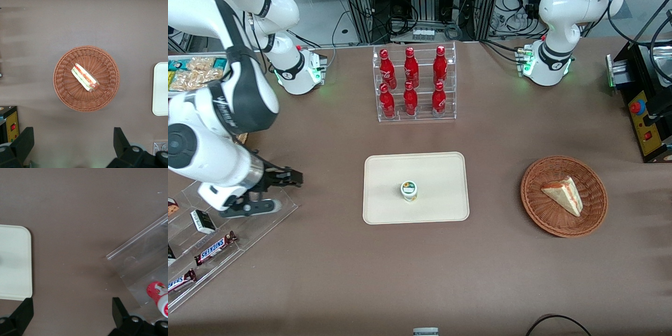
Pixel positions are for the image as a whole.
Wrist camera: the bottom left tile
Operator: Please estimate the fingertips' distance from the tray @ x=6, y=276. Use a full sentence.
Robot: The gap from the gripper tips to the tray @ x=6, y=276 is around 410 millimeters.
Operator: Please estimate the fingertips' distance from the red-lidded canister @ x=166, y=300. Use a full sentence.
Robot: The gap from the gripper tips to the red-lidded canister @ x=166, y=300 is around 248 millimeters.
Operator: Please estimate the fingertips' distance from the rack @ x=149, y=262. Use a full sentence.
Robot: The gap from the gripper tips to the rack @ x=149, y=262 is around 379 millimeters.
